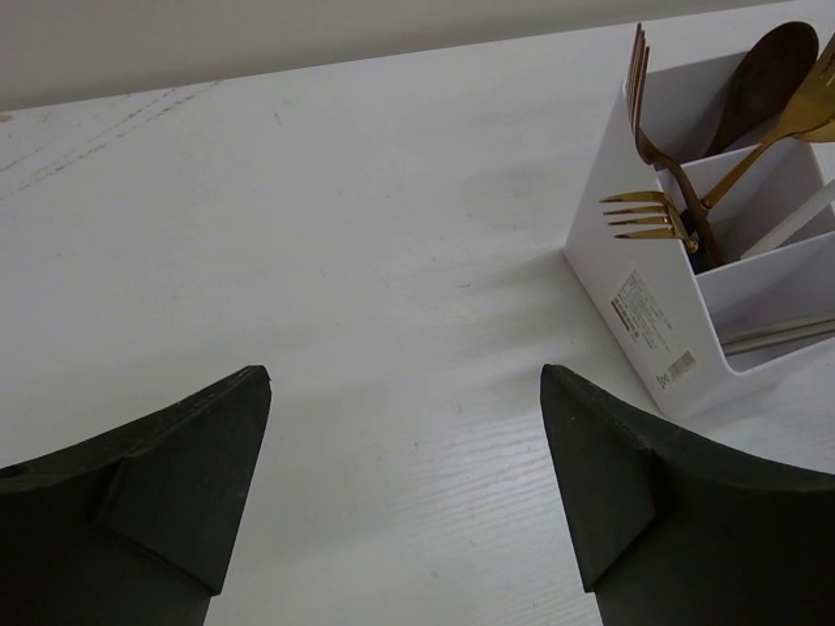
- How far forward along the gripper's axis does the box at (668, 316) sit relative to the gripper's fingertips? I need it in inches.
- Approximately 3.6 inches.
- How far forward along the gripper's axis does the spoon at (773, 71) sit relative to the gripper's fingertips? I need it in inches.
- Approximately 7.2 inches.
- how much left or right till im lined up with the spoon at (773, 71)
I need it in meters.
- 0.189 meters right.
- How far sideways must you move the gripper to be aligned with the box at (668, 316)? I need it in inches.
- 5.5 inches right.
